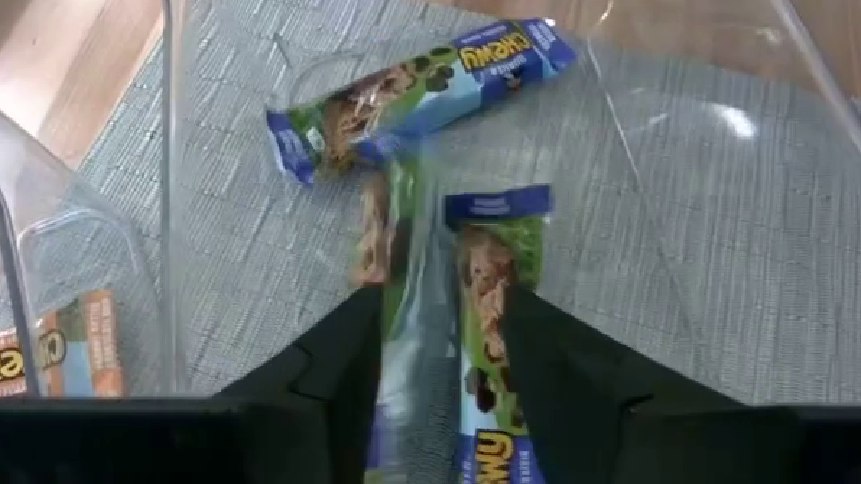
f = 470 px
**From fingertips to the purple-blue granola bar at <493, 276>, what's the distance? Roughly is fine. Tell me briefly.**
My estimate: 5 cm.

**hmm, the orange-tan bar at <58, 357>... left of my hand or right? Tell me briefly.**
Left, judging by the image.

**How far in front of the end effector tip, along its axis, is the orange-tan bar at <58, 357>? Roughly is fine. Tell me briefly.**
Looks like 4 cm.

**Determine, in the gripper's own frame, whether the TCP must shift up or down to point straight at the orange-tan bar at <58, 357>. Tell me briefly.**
Shift down.

